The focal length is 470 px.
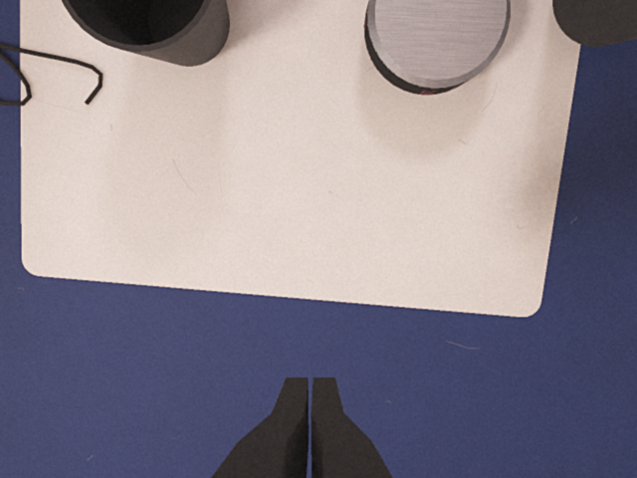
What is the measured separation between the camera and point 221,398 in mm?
348

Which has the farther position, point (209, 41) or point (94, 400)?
point (94, 400)

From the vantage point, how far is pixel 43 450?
356 mm

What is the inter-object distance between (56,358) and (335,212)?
0.23 metres

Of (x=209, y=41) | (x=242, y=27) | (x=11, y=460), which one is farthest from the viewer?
(x=11, y=460)

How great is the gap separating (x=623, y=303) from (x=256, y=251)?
0.26 meters

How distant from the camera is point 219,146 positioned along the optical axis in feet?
1.05

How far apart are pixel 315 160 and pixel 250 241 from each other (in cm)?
7.3

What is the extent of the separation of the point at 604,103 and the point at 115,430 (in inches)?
16.57

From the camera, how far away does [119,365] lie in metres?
0.35

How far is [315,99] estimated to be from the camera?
316mm

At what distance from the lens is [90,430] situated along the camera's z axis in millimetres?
353

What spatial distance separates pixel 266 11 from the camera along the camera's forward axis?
30.8cm

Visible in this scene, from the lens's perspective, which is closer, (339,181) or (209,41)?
(209,41)

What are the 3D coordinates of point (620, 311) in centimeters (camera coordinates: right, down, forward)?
(21.6, 5.2, 33.3)

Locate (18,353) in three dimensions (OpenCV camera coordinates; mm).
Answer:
(-222, 84, 346)

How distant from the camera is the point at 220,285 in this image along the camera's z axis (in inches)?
13.18
